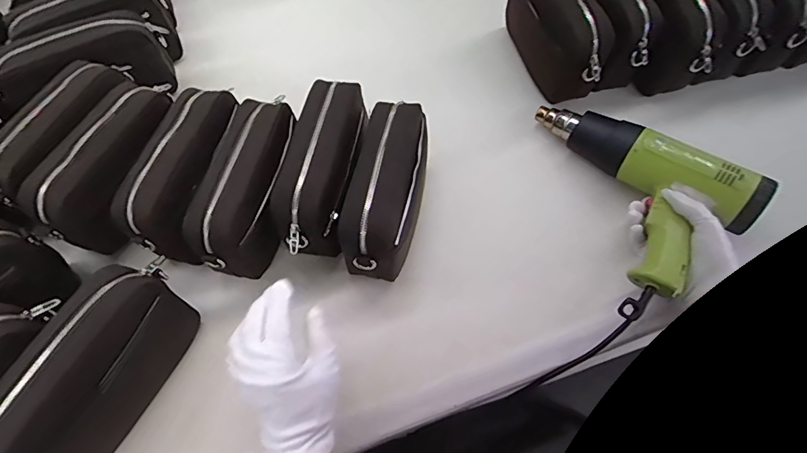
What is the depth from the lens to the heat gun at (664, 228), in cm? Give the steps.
Opposite edges: (535, 115), (766, 208)
Physical size parallel to the image plane: about 30.1 cm
Size in pixels = sqrt((766 - 535)^2 + (208 - 115)^2) = 249 px
Focal length: about 450 px
Distance = focal length * physical size / size in pixels = 450 * 30.1 / 249 = 54.4 cm
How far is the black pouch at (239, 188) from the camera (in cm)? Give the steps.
Opposite edges: (247, 98), (226, 274)
Physical size parallel to the image plane: about 20.2 cm
Size in pixels = sqrt((247 - 226)^2 + (274 - 98)^2) = 177 px
Distance = focal length * physical size / size in pixels = 450 * 20.2 / 177 = 51.4 cm
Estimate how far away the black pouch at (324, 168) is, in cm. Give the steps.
Opposite edges: (334, 81), (299, 253)
Physical size parallel to the image plane: about 20.3 cm
Size in pixels = sqrt((334 - 299)^2 + (253 - 81)^2) = 176 px
Distance = focal length * physical size / size in pixels = 450 * 20.3 / 176 = 51.9 cm
